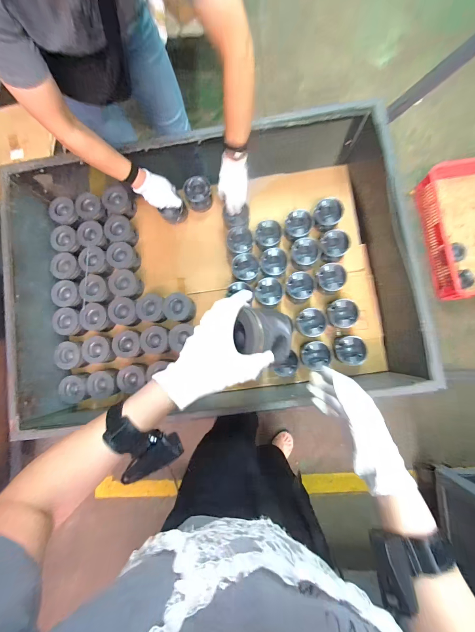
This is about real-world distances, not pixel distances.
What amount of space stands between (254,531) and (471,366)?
4.806 ft

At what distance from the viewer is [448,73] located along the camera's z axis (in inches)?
26.05

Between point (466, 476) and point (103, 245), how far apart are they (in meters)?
1.466

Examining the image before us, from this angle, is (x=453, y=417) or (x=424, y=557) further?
(x=453, y=417)

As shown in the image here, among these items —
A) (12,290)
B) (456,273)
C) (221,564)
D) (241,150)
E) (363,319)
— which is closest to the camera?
(221,564)

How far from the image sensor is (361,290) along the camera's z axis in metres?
0.924

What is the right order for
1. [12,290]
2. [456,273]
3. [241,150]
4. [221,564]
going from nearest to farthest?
[221,564] → [241,150] → [12,290] → [456,273]

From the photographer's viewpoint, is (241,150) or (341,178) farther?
(341,178)

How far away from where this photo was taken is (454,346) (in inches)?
52.02

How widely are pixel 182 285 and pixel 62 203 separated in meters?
0.480

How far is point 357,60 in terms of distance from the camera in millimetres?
1414

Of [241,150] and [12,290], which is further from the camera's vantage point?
[12,290]

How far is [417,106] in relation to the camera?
1.340 metres

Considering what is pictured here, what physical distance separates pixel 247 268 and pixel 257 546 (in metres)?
0.743

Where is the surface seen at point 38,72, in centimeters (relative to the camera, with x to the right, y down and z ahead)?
(-34.4, -42.1, 49.6)

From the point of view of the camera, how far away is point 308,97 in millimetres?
1537

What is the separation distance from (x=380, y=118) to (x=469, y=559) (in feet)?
4.456

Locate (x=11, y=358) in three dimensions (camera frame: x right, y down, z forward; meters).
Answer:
(-0.611, 0.116, 0.760)

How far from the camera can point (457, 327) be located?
4.228 ft

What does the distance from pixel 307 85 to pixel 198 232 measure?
1193 mm

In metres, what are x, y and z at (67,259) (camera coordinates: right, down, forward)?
(-0.562, -0.186, 0.936)

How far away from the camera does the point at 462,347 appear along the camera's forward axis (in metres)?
1.292

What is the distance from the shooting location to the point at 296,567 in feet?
0.823
